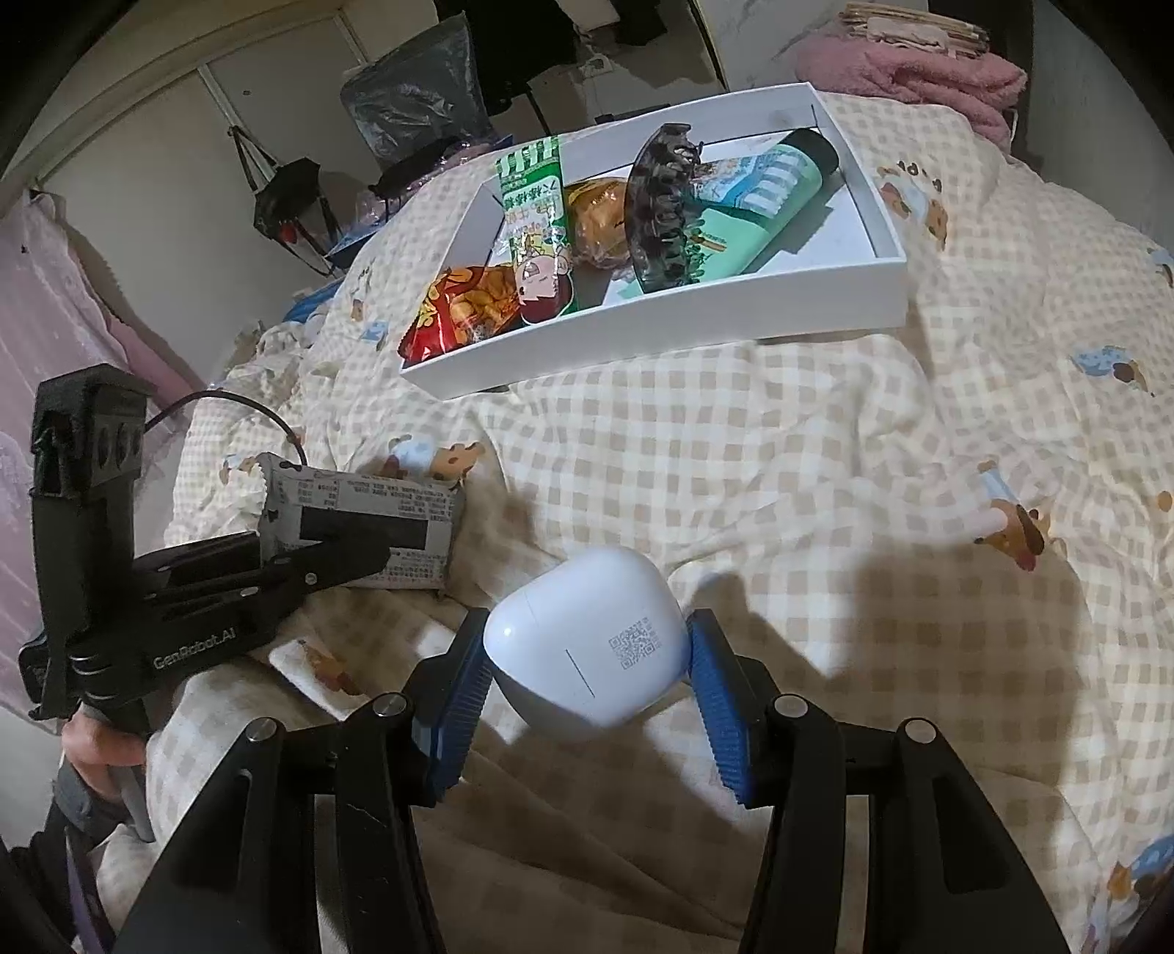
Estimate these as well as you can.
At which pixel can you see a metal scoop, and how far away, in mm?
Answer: Not in this picture.
